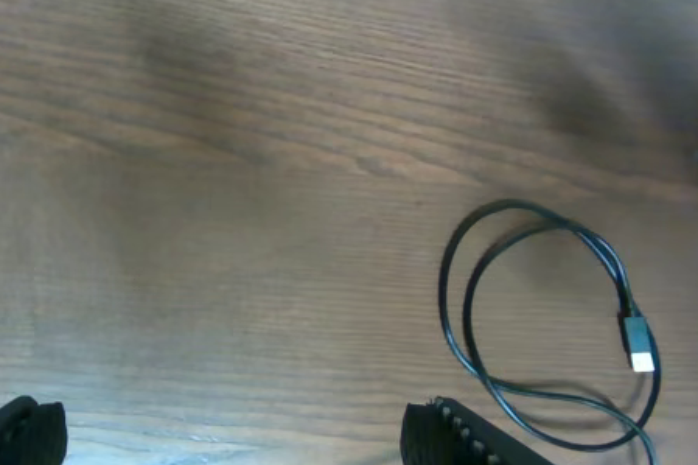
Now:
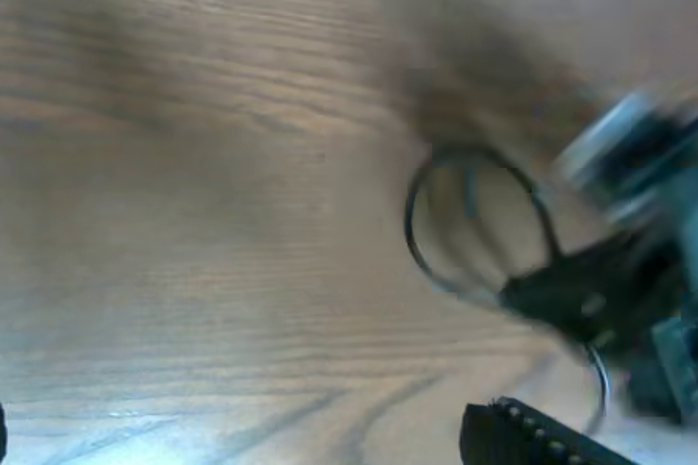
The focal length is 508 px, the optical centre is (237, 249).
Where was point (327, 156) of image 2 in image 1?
[425, 204]
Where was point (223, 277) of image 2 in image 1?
[311, 315]
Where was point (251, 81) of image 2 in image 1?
[355, 125]
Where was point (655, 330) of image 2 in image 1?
out of view
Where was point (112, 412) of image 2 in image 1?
[193, 435]
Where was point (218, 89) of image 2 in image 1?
[323, 130]
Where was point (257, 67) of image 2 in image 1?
[362, 112]
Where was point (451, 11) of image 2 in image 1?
[566, 66]
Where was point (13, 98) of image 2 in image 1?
[133, 127]
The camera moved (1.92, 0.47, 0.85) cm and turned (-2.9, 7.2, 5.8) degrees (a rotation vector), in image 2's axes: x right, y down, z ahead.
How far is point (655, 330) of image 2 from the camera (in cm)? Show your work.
Same point in image 1: out of view, so can't triangulate
Depth by eye ~ 20.6 cm
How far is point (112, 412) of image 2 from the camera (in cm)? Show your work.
Same point in image 1: (193, 435)
Lens distortion: small
With the camera's turn undone = (193, 435) rotated by (2.9, -7.2, -5.8) degrees = (147, 416)
Disparity in x = 147 - 112 = 35 px
Pixels from centre = 147 - 237 = -90 px
Depth = (focal length * move right - pixels from centre * move ahead) / disparity = (508 * 1.92 - (-90) * 0.85) / 35 = (975.36 - (-76.5)) / 35 = 1051.86 / 35 = 30.1 cm
